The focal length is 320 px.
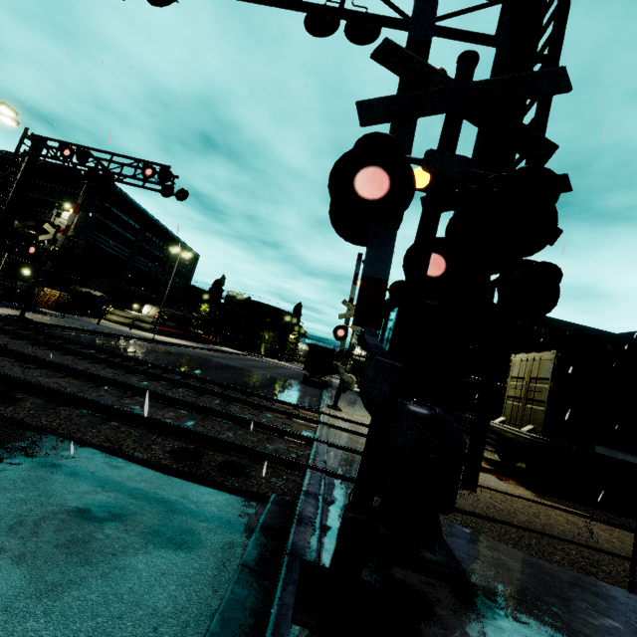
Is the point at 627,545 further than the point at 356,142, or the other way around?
the point at 627,545

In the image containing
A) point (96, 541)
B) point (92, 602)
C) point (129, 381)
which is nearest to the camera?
point (92, 602)

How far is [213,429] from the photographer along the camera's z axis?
270 inches

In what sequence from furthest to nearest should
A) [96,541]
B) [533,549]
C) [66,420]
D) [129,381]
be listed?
[129,381] → [66,420] → [533,549] → [96,541]

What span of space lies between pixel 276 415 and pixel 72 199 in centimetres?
3787

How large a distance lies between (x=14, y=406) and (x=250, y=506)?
434 centimetres

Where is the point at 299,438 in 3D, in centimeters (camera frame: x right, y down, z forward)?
(-46, 285, 756)

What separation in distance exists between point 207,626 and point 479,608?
2.47 metres

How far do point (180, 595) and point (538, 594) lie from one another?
3792mm

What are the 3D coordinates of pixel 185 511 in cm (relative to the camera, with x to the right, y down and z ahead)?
(-156, 226, 374)

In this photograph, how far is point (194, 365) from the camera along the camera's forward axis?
61.8 ft

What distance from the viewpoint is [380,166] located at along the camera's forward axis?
2.80m

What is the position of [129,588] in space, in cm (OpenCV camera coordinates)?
(-147, 211, 248)

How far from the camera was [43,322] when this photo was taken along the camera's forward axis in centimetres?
1680

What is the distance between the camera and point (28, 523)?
287cm

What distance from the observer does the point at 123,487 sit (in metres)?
3.88

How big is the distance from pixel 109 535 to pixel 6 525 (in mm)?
828

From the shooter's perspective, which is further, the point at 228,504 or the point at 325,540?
the point at 228,504

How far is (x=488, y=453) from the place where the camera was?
15336mm

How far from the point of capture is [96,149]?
1514 centimetres

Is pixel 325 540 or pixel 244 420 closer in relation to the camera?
pixel 325 540

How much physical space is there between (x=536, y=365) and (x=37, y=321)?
2264 centimetres

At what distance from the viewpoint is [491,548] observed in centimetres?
438
